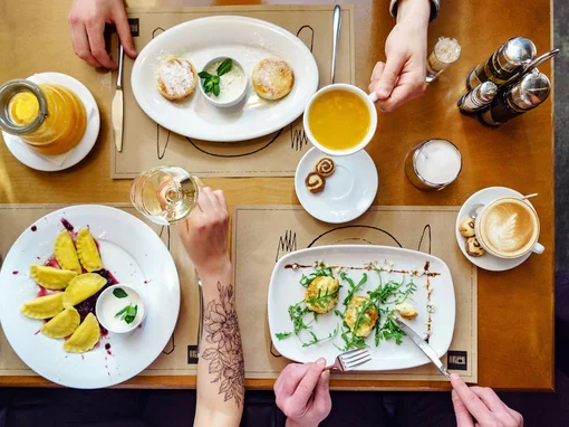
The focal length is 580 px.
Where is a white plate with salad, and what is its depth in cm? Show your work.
Location: (359, 303)
Endpoints: (268, 303), (453, 305)
Apparent size = √((453 − 268)² + (305 − 303)²) = 185 px
True size ≈ 31.5 cm
Depth = focal length × true size / apparent size = 580 × 31.5 / 185 = 98.8 cm
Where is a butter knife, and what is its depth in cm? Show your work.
Location: (118, 104)
Endpoints: (116, 150), (121, 45)
Apparent size = √((121 − 116)² + (150 − 45)²) = 105 px
True size ≈ 18.1 cm
Depth = focal length × true size / apparent size = 580 × 18.1 / 105 = 100.0 cm
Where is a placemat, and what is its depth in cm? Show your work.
Location: (240, 153)
Endpoints: (111, 167), (351, 28)
Apparent size = √((351 − 111)² + (167 − 28)²) = 277 px
True size ≈ 48.1 cm
Depth = focal length × true size / apparent size = 580 × 48.1 / 277 = 100.7 cm
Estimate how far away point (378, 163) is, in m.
1.003
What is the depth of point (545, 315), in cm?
98.7
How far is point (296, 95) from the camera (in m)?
0.998
